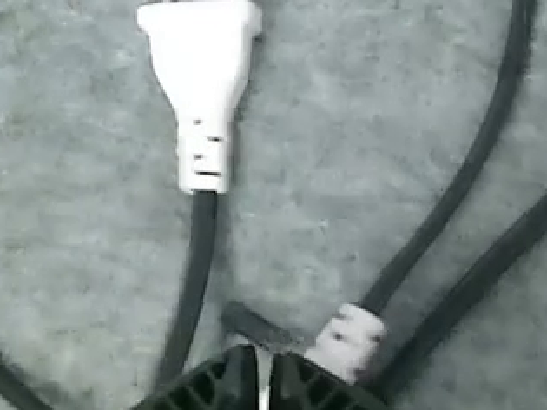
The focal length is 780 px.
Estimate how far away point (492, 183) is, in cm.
16.0
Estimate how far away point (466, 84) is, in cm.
16.4
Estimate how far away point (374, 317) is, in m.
0.15
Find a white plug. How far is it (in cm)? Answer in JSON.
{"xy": [202, 39], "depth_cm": 16.0}
